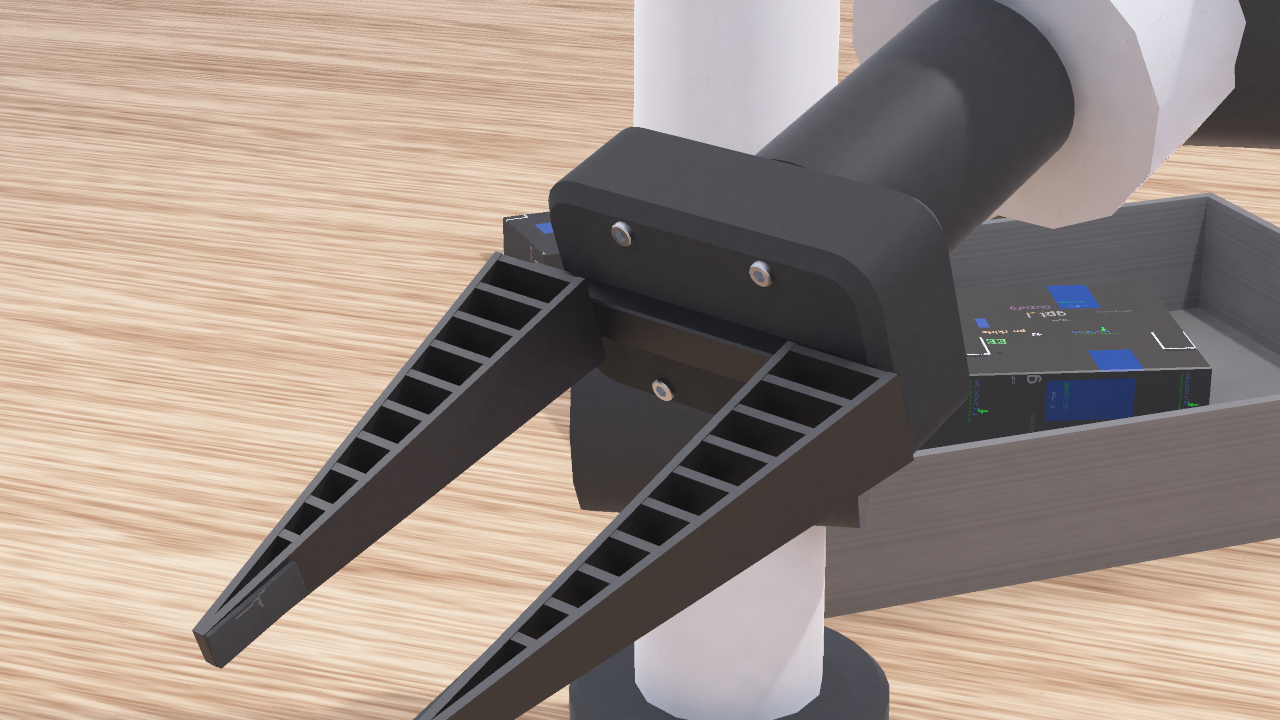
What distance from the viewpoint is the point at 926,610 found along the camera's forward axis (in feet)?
3.664

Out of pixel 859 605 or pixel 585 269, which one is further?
pixel 859 605

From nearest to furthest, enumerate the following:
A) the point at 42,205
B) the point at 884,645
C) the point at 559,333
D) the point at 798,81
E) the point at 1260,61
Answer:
the point at 559,333
the point at 1260,61
the point at 798,81
the point at 884,645
the point at 42,205

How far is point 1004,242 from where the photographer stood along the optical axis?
1.420m

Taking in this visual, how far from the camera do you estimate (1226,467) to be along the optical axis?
3.803 feet

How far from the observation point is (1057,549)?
114.2 cm

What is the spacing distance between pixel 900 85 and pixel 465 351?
0.336 feet

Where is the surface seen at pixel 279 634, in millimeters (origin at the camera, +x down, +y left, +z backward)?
(126, 166, -1100)

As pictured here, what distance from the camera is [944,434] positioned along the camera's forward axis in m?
1.234

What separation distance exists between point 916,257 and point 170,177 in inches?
55.14

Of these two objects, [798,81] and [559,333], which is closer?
[559,333]

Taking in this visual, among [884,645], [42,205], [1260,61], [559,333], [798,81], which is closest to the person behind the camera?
[559,333]

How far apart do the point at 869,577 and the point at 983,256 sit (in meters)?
0.362

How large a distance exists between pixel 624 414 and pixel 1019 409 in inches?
15.33

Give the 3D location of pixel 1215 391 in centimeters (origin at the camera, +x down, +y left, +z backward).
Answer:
(1.8, -32.6, -135.6)

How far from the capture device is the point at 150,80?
6.661ft

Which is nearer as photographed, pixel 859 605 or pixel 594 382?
pixel 594 382

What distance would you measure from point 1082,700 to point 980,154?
0.605m

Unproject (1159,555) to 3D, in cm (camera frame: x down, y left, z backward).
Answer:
(9.5, -25.3, -116.4)

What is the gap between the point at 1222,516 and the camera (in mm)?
1169

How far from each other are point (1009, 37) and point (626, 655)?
557 mm

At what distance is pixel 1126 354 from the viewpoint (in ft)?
4.092

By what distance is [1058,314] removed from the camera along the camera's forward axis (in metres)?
1.304
